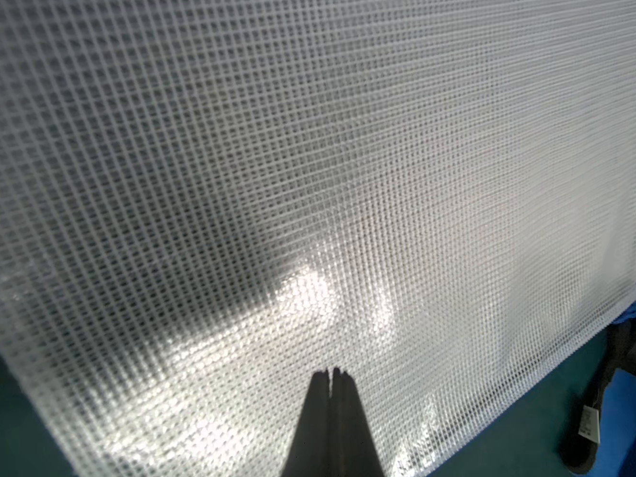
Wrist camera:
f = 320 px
point (535, 69) camera depth = 0.133 m
point (357, 87) camera depth = 0.105 m
point (246, 293) camera depth = 0.115 m
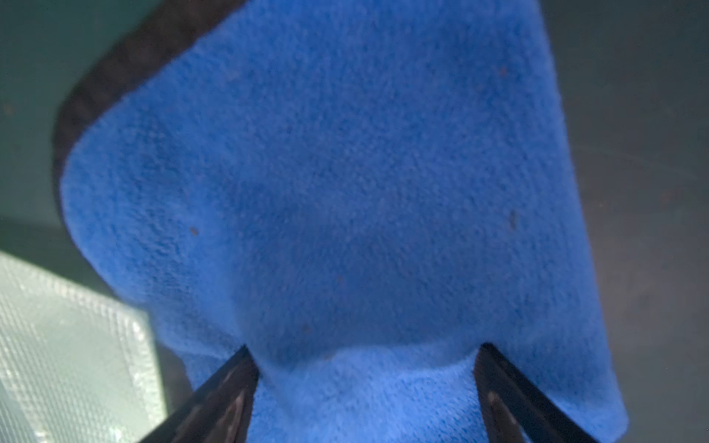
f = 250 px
point (436, 389) camera depth = 0.096 m
point (261, 165) camera depth = 0.068 m
point (525, 369) camera depth = 0.092 m
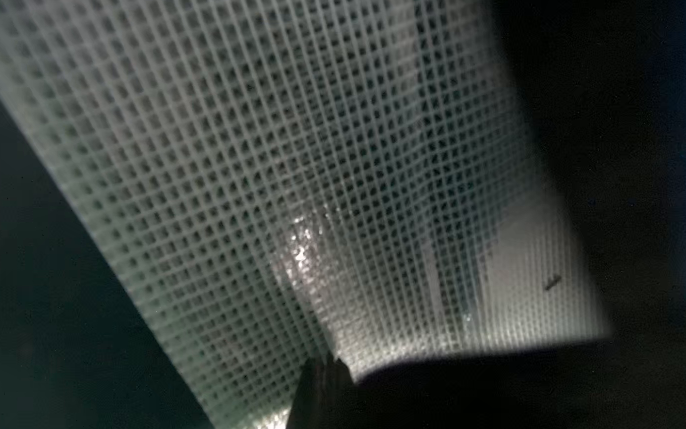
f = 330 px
point (247, 251) camera depth = 0.081 m
point (53, 282) camera depth = 0.067 m
point (307, 362) camera depth = 0.095 m
